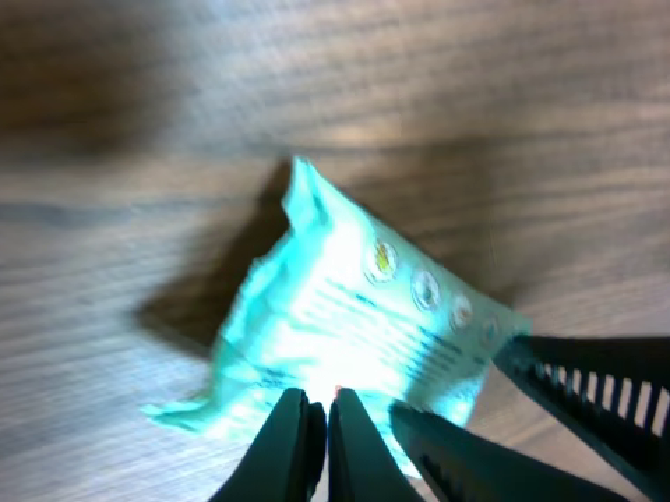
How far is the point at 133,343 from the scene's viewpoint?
0.416ft

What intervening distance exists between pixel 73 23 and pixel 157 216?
4.6cm

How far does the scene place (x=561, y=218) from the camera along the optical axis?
0.590ft

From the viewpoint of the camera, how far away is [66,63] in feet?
0.303

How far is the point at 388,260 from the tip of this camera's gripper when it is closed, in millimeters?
47

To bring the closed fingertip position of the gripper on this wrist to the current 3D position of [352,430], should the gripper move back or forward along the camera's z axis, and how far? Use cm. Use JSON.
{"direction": "back", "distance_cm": 2.2}

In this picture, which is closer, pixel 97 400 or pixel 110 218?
pixel 110 218

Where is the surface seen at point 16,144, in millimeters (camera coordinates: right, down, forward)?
(-70, -23, 95)

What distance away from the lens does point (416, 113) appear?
133 mm

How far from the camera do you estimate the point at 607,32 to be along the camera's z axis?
15.0 cm

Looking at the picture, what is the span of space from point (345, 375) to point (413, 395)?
3.1 centimetres

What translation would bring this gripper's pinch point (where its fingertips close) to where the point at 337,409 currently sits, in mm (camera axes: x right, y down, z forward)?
(6, -6, -14)

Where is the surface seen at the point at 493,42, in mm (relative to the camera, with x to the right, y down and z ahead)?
(46, -61, 134)

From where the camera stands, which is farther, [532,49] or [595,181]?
[595,181]

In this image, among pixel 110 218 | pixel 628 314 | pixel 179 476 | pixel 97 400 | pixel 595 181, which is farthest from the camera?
pixel 628 314

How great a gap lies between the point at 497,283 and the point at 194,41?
139 mm

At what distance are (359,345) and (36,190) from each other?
0.090 meters

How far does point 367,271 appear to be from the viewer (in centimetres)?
12.0

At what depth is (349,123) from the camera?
0.126 m

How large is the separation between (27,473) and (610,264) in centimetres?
23.7

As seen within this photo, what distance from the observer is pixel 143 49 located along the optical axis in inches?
3.83

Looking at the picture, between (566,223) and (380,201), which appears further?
(566,223)

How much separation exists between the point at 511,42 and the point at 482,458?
0.118 metres

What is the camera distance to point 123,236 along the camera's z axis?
0.113 m

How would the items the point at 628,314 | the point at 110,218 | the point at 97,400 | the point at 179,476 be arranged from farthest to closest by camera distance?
1. the point at 628,314
2. the point at 179,476
3. the point at 97,400
4. the point at 110,218

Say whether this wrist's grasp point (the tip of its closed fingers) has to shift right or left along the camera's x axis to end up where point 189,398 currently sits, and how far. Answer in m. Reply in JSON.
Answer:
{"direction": "left", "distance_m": 0.041}

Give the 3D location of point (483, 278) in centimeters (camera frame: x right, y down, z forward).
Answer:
(5.7, 1.0, 17.6)
